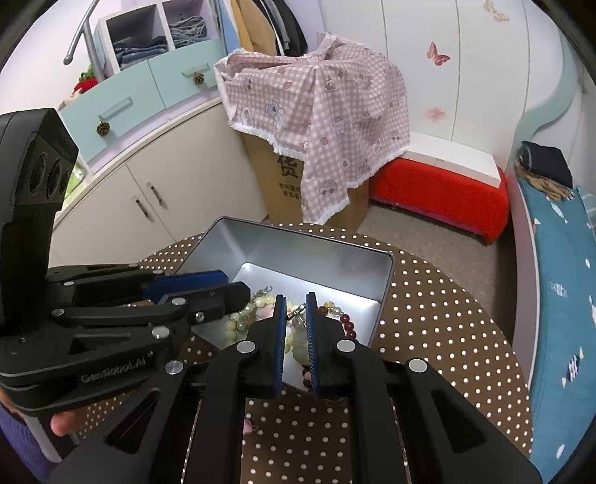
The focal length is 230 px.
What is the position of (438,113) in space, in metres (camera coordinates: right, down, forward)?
(0.802, -0.748, 0.925)

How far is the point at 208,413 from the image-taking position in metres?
0.048

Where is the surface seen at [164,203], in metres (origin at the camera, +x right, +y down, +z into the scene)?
(-0.481, -0.166, 0.752)

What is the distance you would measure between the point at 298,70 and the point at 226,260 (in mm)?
645

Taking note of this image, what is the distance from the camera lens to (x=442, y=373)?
0.131 m

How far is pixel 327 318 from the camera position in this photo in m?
0.098

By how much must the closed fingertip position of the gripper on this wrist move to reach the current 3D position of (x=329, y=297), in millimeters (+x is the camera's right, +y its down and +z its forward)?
(31, 6, 66)

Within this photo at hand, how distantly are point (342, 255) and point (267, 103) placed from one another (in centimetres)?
74.6

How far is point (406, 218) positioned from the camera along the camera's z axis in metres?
1.190

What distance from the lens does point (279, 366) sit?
75 mm

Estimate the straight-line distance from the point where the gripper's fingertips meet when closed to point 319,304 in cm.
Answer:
7.0

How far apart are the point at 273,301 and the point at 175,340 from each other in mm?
125

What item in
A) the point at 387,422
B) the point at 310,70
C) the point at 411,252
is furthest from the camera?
the point at 411,252

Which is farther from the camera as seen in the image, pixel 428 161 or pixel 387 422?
pixel 428 161

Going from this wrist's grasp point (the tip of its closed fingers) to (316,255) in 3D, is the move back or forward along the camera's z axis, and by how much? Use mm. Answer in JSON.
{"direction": "forward", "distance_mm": 40}

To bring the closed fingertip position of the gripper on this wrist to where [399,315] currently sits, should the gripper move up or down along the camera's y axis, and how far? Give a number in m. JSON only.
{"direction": "down", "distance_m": 0.019}

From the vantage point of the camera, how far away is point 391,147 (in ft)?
3.100

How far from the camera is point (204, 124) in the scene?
0.759 metres

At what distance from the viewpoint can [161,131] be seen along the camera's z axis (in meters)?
0.640

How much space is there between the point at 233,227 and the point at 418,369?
16.8 centimetres

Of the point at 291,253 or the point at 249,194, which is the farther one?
the point at 249,194

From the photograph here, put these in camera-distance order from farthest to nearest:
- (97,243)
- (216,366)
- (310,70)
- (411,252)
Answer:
(411,252) → (97,243) → (310,70) → (216,366)

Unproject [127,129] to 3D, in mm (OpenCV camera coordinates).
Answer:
(-607, -437, 593)

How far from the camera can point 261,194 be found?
119.1 centimetres

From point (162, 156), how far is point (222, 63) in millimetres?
440

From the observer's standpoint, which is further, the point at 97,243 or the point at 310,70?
the point at 97,243

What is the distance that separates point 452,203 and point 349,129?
66.3cm
